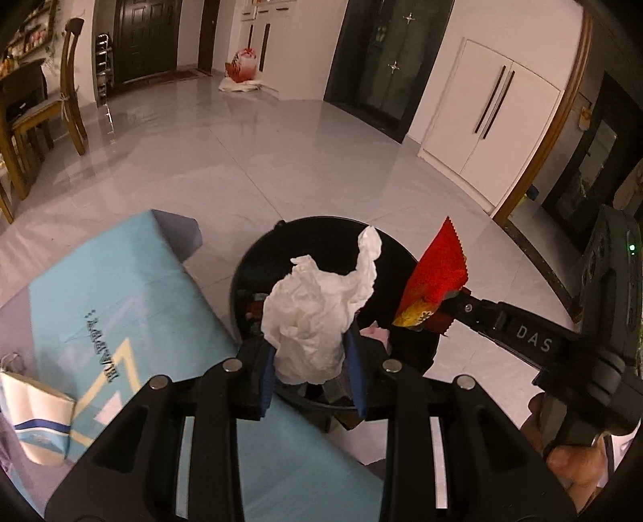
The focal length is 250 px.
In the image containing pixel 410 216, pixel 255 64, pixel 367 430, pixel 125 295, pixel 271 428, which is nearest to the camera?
pixel 271 428

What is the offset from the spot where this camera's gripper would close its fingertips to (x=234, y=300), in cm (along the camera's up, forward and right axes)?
(-0.4, 9.0, -7.2)

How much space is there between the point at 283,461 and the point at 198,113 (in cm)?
185.7

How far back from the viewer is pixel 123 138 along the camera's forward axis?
3.488 feet

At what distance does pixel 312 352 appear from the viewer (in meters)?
0.108

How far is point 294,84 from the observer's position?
1727 millimetres

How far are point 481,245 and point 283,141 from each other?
1.156 metres

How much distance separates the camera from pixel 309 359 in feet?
0.356

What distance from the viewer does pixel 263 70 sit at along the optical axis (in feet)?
5.781

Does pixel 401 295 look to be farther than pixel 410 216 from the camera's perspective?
No

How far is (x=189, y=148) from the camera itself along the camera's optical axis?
1.046m

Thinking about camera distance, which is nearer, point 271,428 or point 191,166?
point 271,428

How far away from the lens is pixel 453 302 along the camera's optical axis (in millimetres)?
146

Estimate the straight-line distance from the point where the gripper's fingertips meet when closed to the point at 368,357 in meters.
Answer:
0.048

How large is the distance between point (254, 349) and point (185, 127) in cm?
157.9

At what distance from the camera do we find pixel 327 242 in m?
0.308

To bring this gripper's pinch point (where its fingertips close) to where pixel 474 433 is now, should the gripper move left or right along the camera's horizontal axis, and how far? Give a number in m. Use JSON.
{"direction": "right", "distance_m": 0.045}

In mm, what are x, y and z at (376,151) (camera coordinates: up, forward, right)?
(654, 1383, 391)

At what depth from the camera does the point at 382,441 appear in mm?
439

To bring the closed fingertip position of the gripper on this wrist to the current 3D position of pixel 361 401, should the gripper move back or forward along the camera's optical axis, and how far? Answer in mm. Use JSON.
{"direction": "back", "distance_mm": 60}

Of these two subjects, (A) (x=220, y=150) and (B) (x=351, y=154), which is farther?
(B) (x=351, y=154)

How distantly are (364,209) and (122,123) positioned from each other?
1.827 meters

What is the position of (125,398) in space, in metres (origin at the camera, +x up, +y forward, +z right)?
(-0.133, 0.154, -0.176)

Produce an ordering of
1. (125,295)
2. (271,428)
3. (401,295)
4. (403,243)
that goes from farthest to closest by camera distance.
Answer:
1. (403,243)
2. (401,295)
3. (125,295)
4. (271,428)

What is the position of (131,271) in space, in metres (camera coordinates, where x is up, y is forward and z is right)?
(-0.016, 0.237, -0.215)

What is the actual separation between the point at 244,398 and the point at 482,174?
1.588 meters

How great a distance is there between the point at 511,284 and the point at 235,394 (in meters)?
1.262
